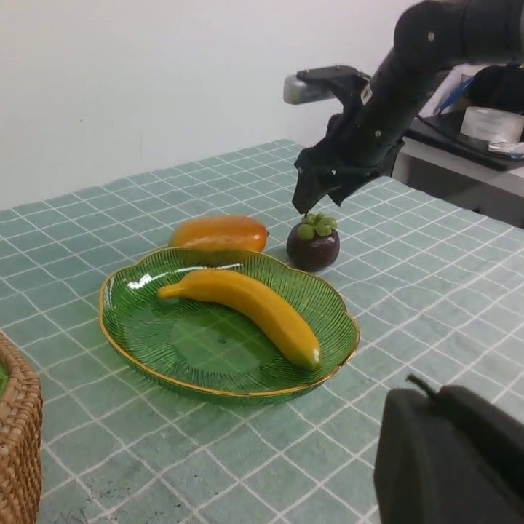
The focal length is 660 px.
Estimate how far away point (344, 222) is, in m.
0.935
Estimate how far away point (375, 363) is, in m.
0.648
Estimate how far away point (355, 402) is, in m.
0.595
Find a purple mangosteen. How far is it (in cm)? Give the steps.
Location: (314, 235)
Opposite edges: (286, 242), (339, 242)
Apparent size = 339 - 286 = 53 px
Physical size ≈ 6.2 cm
Depth = focal length × physical size / apparent size = 660 × 6.2 / 53 = 77.2 cm
